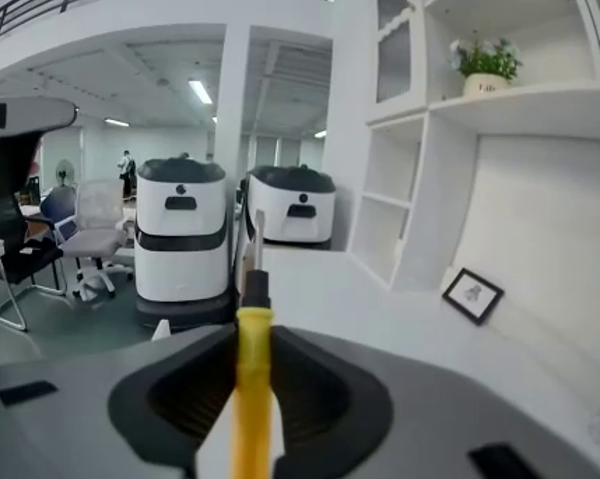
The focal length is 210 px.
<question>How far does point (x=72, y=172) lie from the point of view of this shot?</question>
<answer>3491 mm.</answer>
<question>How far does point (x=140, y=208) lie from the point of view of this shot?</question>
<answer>921 mm.</answer>
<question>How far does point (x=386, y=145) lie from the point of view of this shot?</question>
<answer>736 mm.</answer>
